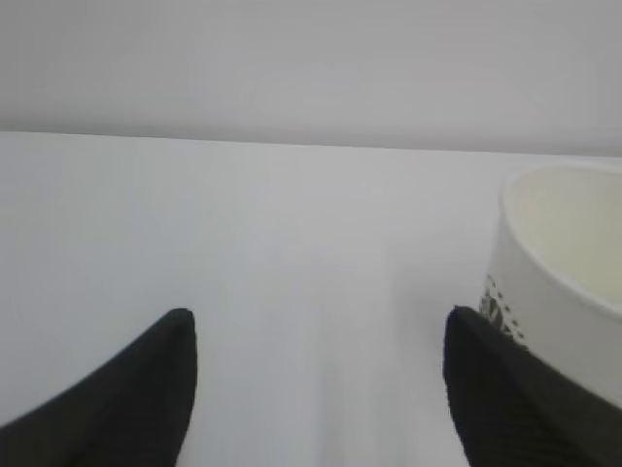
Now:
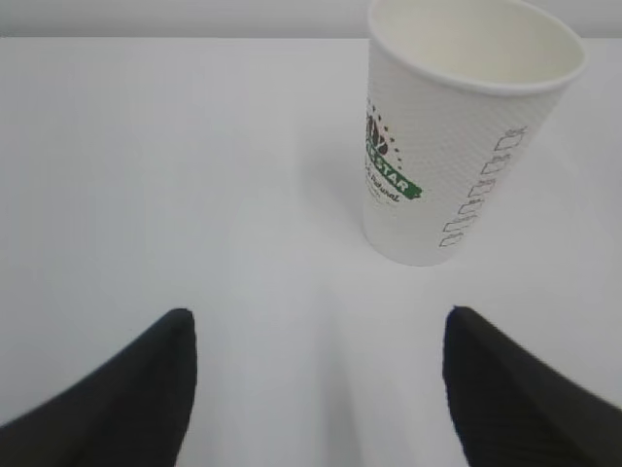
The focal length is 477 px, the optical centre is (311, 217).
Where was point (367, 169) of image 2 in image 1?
hidden
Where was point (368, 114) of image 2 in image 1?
[490, 295]
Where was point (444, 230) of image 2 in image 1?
hidden
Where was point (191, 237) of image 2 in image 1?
[280, 385]
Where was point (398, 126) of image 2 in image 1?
[535, 329]
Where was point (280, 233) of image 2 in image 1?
[373, 389]
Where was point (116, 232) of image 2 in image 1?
[204, 370]
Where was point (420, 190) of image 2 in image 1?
hidden
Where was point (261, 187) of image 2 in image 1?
[353, 327]
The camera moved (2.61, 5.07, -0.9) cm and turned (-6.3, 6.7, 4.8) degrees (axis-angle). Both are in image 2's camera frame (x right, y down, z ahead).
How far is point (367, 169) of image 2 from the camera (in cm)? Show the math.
Match in image 1: hidden, so can't triangulate
Depth by eye ≈ 23.6 cm
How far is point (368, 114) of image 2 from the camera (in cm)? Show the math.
Match in image 1: (490, 295)
Lens distortion: small
Without the rotation = (490, 295) rotated by (6.3, -6.7, -4.8) degrees = (431, 228)
Shift in y = 228 - 114 = 114 px
Pixels from centre = 228 - 217 = 11 px
Depth = (focal length · move down - pixels from centre · move ahead) / shift = (477 · 5.07 - 11 · (-0.9)) / 114 = (2418.39 - (-9.9)) / 114 = 2428.29 / 114 = 21.3 cm
